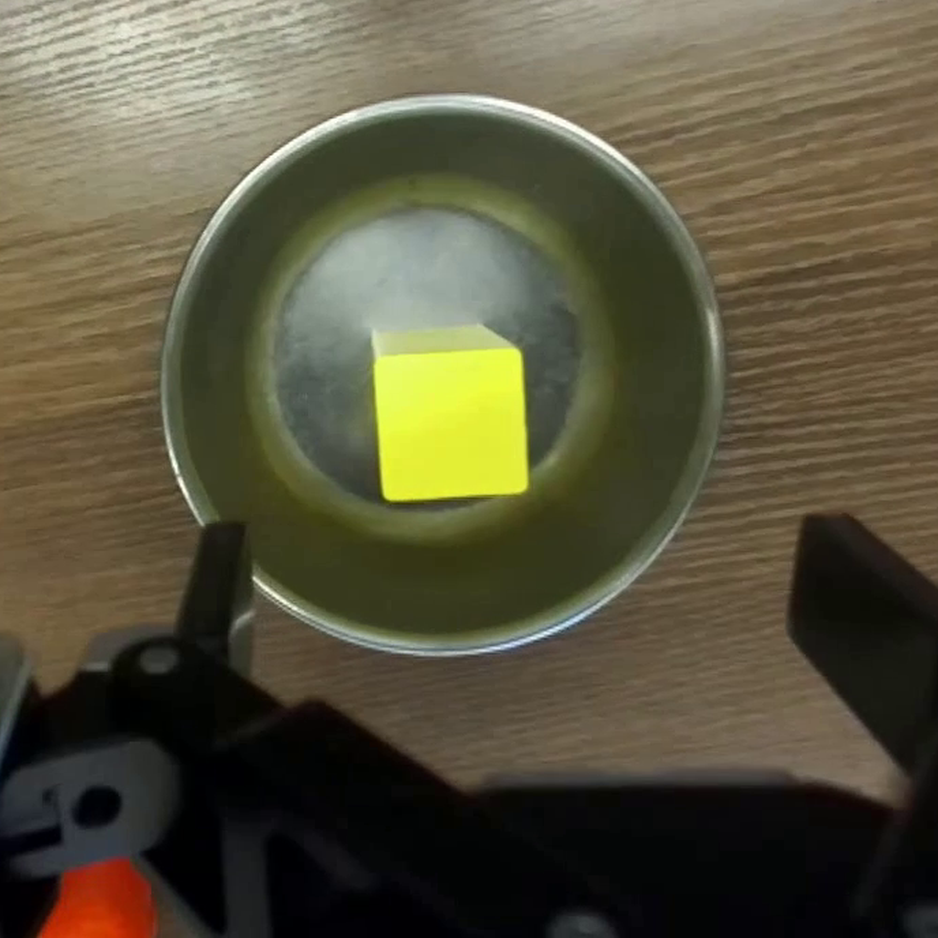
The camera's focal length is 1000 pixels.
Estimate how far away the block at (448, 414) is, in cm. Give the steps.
True size ~ 2.8 cm
Endpoints: (373, 419), (526, 409)
Size in pixels = sqrt((526 - 373)**2 + (419 - 409)**2) = 153 px
Distance from the camera = focal length * true size / size in pixels = 1000 * 2.8 / 153 = 18.3 cm
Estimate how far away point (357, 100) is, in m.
0.250
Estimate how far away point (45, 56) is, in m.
0.251
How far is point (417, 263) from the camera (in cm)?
25.5
